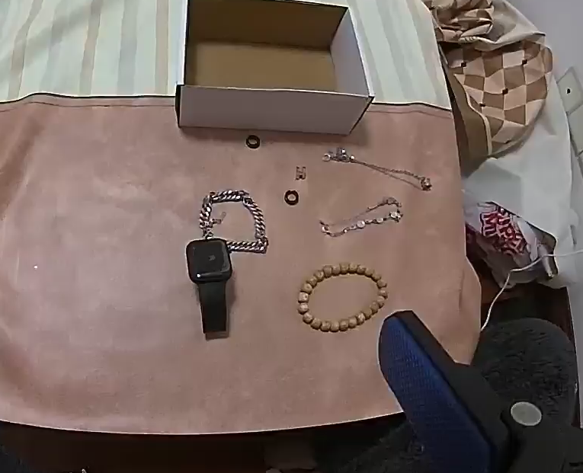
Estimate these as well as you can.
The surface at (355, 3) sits 549 millimetres from the camera.
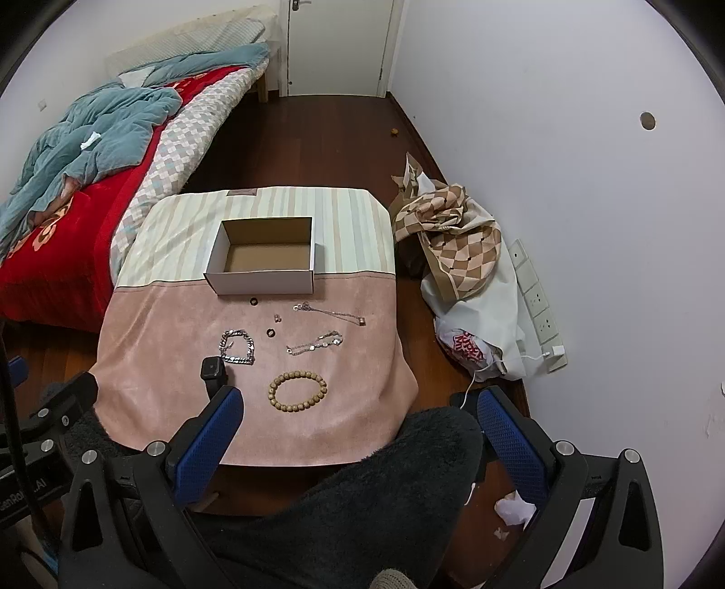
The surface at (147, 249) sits 477 millimetres from the camera.
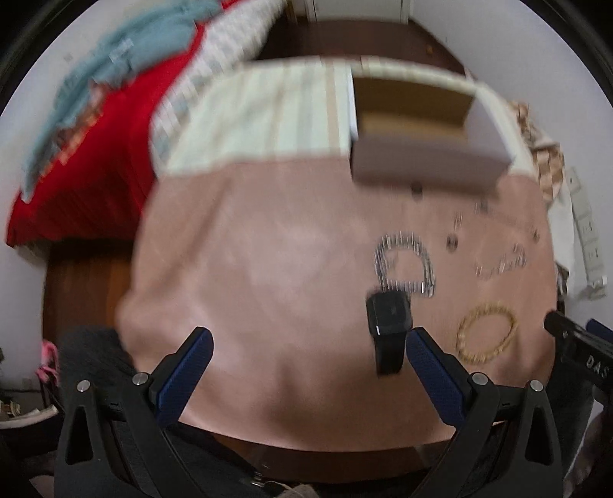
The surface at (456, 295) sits 189 millimetres from the camera.
